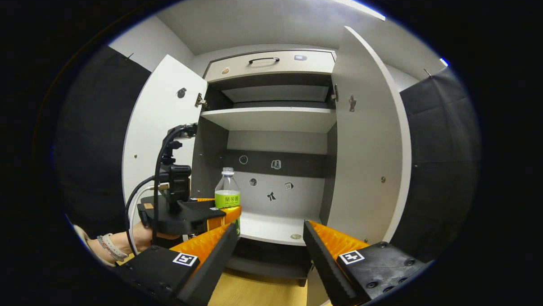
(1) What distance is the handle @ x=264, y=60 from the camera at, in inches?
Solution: 17 in.
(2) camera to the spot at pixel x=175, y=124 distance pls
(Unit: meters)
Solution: 0.36 m or so.
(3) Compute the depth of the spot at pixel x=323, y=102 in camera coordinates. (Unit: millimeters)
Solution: It's about 636 mm away.
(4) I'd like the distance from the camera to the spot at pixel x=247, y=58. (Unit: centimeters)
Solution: 46 cm or so.
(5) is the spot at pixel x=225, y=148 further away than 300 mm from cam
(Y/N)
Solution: Y
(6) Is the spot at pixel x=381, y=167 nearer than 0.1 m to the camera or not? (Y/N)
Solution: N
